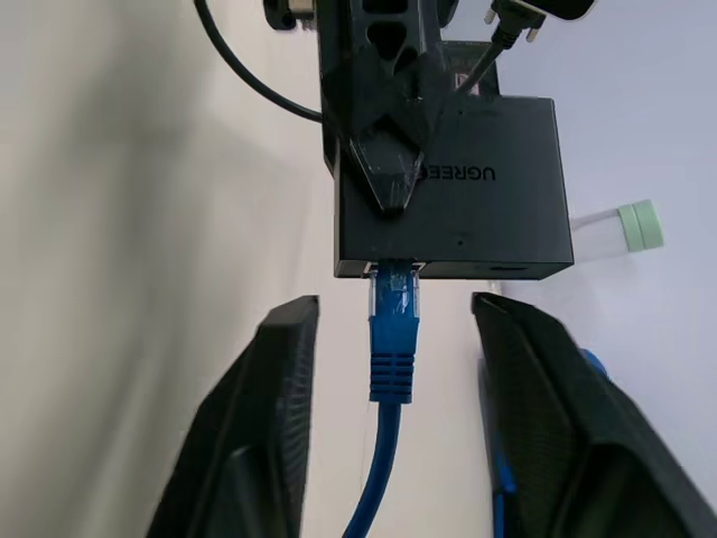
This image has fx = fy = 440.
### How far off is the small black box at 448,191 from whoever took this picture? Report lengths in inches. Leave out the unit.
4.5

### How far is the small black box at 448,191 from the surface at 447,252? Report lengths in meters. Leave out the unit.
0.017

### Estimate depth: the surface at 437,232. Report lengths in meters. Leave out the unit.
0.111

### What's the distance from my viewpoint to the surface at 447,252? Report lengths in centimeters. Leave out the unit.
11.1

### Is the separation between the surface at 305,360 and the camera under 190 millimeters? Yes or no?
Yes.

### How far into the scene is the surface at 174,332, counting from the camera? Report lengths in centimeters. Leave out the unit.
21.7

